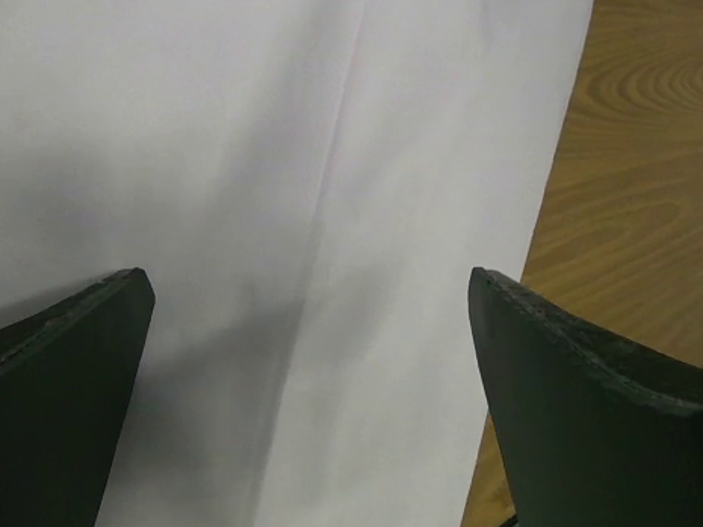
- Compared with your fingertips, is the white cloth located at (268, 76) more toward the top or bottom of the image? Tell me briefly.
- The white cloth located at (268, 76) is closer to the top edge than the fingertips.
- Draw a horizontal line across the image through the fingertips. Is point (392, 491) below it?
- Yes.
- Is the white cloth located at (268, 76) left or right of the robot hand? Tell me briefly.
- Hmm, left.
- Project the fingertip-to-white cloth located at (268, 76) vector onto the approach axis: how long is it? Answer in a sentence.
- I'd say 59 millimeters.
